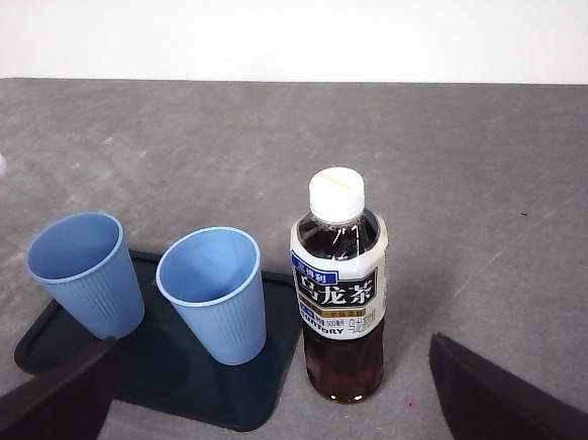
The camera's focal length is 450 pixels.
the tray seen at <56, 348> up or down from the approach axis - down
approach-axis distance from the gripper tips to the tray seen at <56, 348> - 0.276 m
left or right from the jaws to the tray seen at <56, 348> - left
